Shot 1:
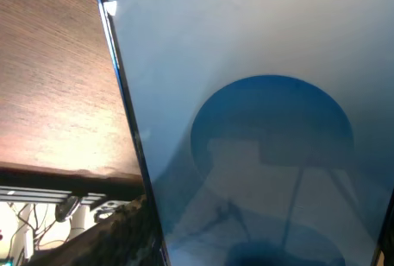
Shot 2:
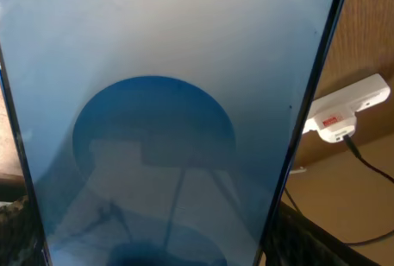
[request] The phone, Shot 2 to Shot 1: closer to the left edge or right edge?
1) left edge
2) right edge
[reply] 2
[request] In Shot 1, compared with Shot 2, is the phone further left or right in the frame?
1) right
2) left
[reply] 1
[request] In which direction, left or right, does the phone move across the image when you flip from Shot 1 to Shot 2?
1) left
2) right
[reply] 1
